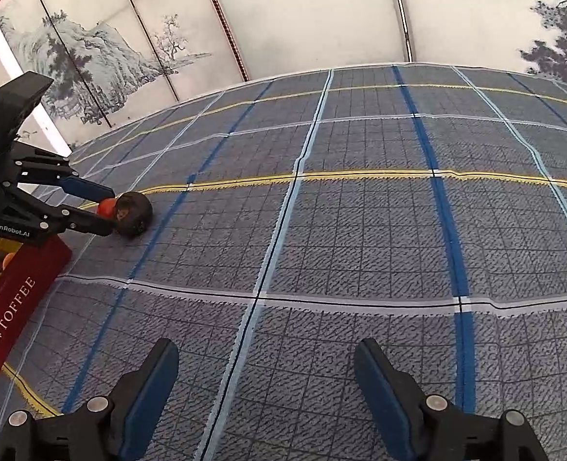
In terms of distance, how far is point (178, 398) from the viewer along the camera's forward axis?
12.2 centimetres

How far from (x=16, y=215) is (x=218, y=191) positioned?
0.170 meters

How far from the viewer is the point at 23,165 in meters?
0.189

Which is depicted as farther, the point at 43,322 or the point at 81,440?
the point at 43,322

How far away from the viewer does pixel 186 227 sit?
0.730ft

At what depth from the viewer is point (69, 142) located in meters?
1.503

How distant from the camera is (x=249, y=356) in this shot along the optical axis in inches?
5.18

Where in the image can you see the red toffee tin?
[6,323]

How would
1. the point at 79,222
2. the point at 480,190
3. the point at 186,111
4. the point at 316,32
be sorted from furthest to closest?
the point at 316,32 → the point at 186,111 → the point at 79,222 → the point at 480,190

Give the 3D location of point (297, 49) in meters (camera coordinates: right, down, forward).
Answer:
(0.047, -0.524, 0.752)

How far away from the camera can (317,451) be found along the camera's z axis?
92 millimetres

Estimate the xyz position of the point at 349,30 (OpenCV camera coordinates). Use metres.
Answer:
(0.184, -0.549, 0.669)

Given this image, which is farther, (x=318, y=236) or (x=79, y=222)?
(x=79, y=222)

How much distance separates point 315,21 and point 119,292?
81.5 centimetres

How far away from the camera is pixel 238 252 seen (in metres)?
0.186

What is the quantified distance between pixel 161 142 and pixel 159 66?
3.096ft

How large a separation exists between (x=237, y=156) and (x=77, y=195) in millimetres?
165

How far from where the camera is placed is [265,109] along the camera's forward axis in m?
0.374
